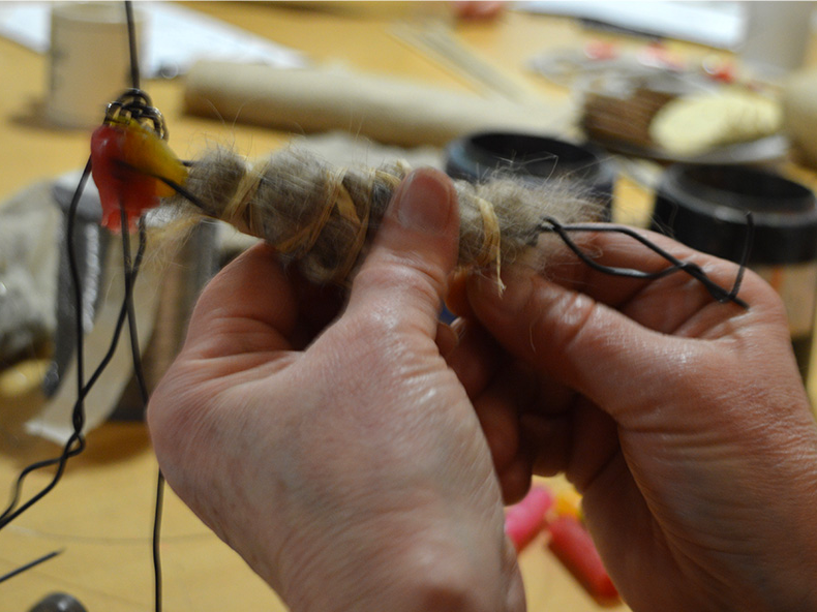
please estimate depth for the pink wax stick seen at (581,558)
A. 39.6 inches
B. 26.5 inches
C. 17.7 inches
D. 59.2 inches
C. 17.7 inches
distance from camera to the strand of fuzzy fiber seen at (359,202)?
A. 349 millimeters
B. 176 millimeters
A. 349 millimeters
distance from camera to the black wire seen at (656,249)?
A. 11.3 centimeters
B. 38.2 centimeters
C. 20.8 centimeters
B. 38.2 centimeters
